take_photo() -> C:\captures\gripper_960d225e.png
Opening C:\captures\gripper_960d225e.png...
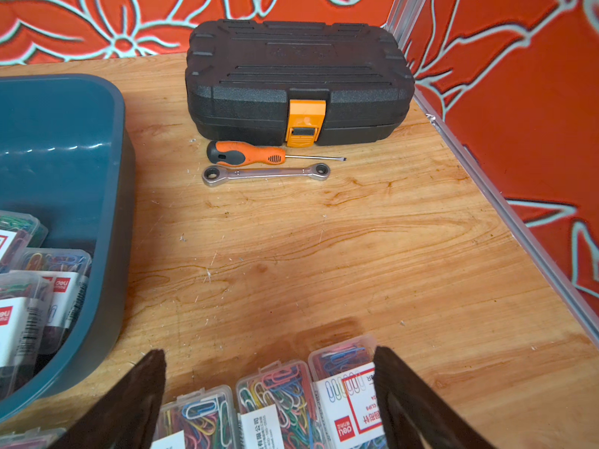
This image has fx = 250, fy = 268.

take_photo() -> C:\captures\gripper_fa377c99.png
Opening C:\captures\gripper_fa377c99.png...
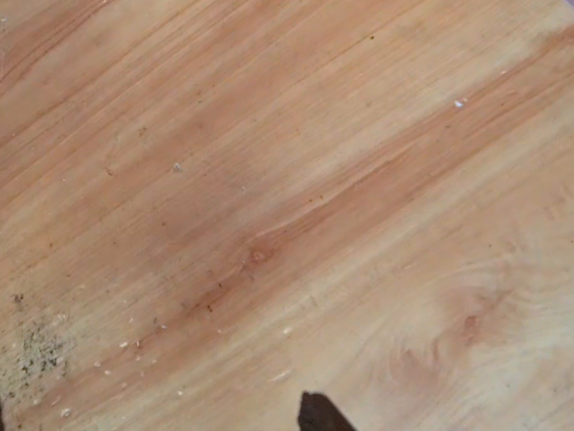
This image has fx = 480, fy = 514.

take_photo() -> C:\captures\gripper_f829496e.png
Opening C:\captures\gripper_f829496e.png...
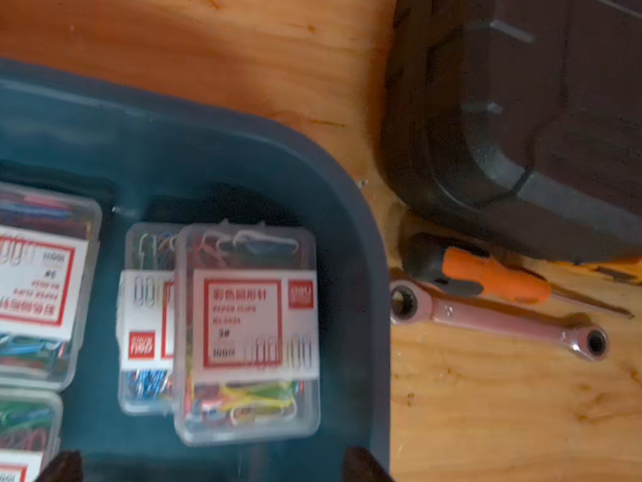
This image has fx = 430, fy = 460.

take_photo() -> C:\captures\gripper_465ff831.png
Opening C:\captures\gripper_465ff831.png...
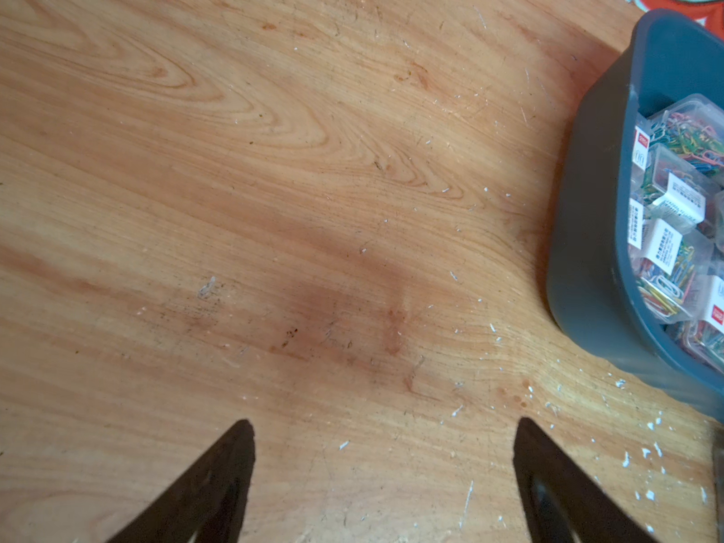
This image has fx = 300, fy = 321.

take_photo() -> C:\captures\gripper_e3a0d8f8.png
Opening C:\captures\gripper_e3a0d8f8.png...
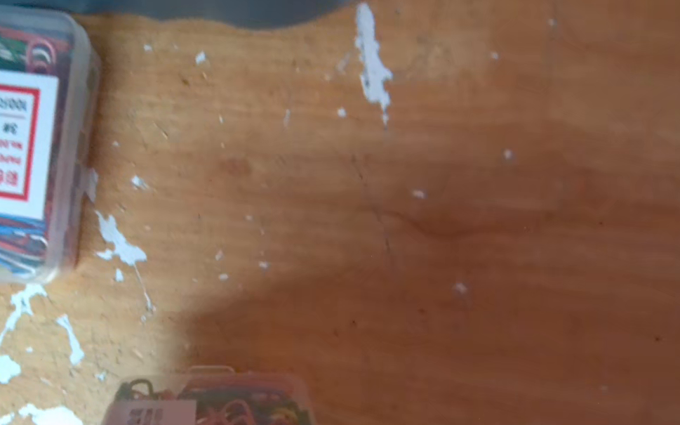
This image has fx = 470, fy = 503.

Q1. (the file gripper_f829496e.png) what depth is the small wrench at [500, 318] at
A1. 25.8 cm

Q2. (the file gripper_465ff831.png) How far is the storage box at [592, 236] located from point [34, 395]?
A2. 27.4 cm

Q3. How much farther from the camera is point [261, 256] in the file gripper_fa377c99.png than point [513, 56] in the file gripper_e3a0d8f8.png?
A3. 3.1 cm

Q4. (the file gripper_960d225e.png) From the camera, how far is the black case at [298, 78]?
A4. 25.3 cm

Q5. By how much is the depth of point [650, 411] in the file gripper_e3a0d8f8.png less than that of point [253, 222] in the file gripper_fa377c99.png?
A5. 3.8 cm

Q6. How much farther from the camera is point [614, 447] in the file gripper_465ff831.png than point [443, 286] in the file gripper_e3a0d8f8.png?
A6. 3.7 cm

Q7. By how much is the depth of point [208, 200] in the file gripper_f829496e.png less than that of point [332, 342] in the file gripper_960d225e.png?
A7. 2.9 cm

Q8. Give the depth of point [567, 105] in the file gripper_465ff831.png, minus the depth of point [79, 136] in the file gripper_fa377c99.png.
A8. 6.4 cm

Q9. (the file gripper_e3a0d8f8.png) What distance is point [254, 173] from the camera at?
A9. 14.4 cm

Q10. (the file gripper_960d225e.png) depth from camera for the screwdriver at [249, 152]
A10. 26.1 cm

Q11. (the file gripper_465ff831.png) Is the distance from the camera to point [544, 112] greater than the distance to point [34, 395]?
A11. yes

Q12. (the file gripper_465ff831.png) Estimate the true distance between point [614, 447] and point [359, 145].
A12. 24.5 cm

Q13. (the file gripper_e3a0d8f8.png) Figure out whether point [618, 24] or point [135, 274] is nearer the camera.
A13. point [135, 274]

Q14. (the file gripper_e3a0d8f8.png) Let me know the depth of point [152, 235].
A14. 13.8 cm

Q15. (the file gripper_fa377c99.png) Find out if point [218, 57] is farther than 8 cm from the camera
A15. yes

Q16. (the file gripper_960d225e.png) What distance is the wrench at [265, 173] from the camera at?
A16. 27.1 cm

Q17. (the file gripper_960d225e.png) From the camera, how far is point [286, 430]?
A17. 15.7 cm

